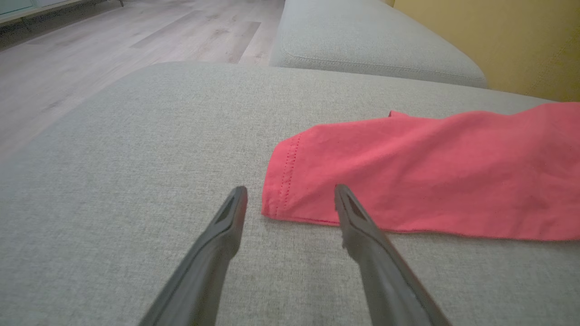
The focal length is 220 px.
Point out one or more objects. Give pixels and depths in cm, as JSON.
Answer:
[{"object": "yellow wall", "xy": [498, 40], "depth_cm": 55.6}]

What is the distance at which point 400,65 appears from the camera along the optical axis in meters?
0.507

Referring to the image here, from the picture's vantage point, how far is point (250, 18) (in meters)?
2.092

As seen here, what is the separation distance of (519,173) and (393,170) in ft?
0.316

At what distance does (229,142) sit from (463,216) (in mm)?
191

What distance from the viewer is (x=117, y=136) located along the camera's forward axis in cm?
20.7

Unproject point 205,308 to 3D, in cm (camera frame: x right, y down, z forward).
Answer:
(-2.4, 3.9, 6.2)

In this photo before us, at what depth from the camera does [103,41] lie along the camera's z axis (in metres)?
1.413

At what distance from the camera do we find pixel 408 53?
1.720 feet

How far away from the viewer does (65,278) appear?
4.79 inches

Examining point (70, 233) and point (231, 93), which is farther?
point (231, 93)

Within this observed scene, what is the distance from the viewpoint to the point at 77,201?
0.512ft

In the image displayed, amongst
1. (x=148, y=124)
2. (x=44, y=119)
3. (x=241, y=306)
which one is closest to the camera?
(x=241, y=306)

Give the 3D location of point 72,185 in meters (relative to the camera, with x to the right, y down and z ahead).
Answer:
(-0.170, 0.011, 0.166)

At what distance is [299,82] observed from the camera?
30.7 centimetres

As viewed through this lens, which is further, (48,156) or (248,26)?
(248,26)

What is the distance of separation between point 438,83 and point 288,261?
0.373 m

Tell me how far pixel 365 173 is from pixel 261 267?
9.0 cm
